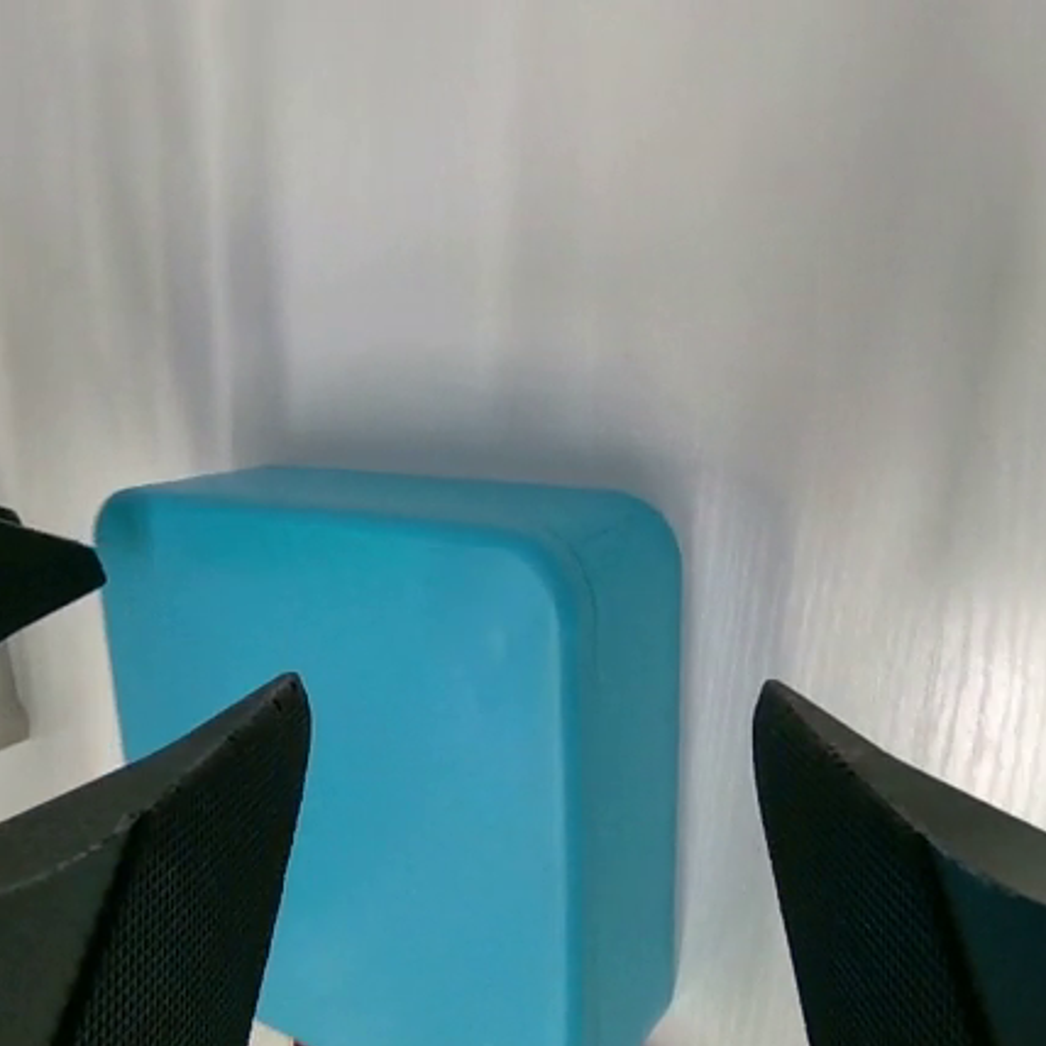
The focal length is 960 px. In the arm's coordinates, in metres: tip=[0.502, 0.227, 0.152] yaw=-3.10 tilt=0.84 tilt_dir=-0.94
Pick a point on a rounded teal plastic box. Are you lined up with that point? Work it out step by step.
Rounded teal plastic box: pixel (475, 629)
Going straight down, the gripper lands at: (790, 571)
Error right in the image ≈ -0.057 m
Error up in the image ≈ -0.011 m
Image right, in the arm's axes = (cos(yaw), sin(yaw)) = (cos(-3.10), sin(-3.10)) = (-0.999, -0.042)
Image up, in the arm's axes = (-sin(yaw), cos(yaw)) = (0.042, -0.999)
Move = error right × image right + error up × image up = -0.057 × (-0.999, -0.042) + (-0.011) × (0.042, -0.999) = (0.056, 0.013) m
New position = tip + move = (0.502, 0.227) + (0.056, 0.013) = (0.558, 0.240) m
Length of the move = √(0.056² + 0.013²) = 0.057 m
Lined up (within 0.02 m)? 0.057 ≥ 0.02, so no
